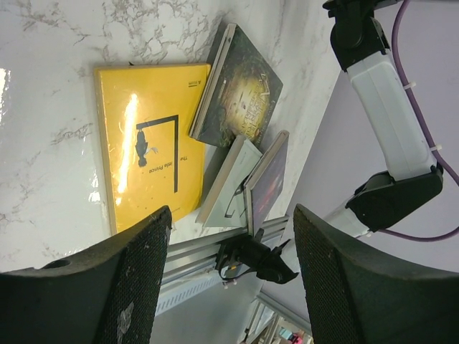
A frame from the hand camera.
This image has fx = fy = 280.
Suppose the yellow book @ (153, 164) gets nudged to the left in the picture; would it end up more centred?
Answer: No.
Seen from the camera, does reaching the grey-green book @ (224, 206) from its left put the hand between the yellow book @ (153, 164) and the grey-green book @ (224, 206)?
Answer: Yes.
